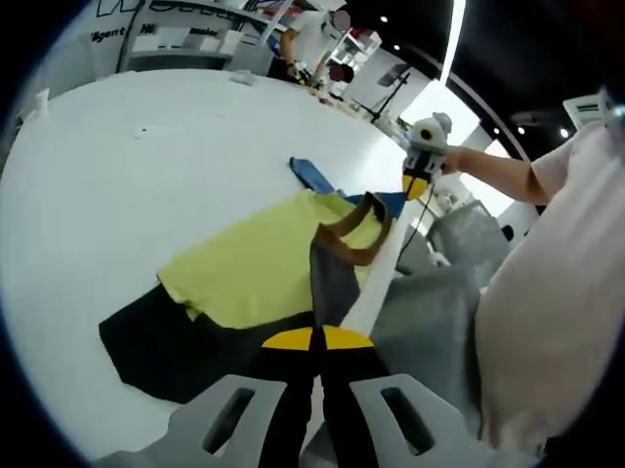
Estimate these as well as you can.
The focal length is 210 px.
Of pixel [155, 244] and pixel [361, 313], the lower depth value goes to pixel [155, 244].
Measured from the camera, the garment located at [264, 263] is 27 cm away.
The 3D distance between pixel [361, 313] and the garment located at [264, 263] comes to 17 cm.
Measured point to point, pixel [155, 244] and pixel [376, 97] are 553 cm apart.
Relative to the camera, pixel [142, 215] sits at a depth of 21 cm.
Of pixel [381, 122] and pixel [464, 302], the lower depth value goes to pixel [464, 302].
